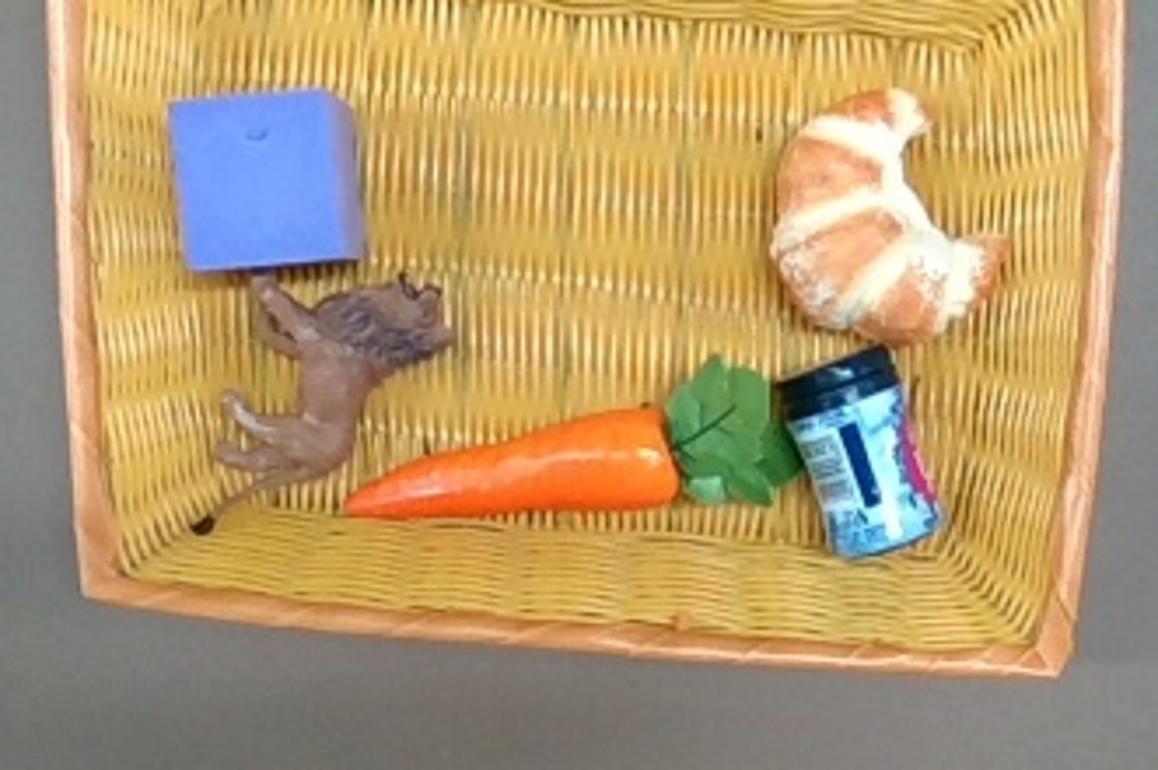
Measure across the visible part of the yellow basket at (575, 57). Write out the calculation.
Physical size ≈ 39.4 cm
Opposite edges: (56, 223), (1111, 294)
Size in pixels = √((1111 - 56)² + (294 - 223)²) = 1057 px
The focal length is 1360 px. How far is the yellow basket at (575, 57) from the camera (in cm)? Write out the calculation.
Depth = focal length × physical size / size in pixels = 1360 × 39.4 / 1057 = 50.7 cm
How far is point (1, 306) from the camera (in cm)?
56.8
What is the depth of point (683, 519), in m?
0.567
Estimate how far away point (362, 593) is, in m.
0.533
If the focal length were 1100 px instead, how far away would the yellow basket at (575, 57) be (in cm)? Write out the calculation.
Depth = focal length × physical size / size in pixels = 1100 × 39.4 / 1057 = 41.0 cm
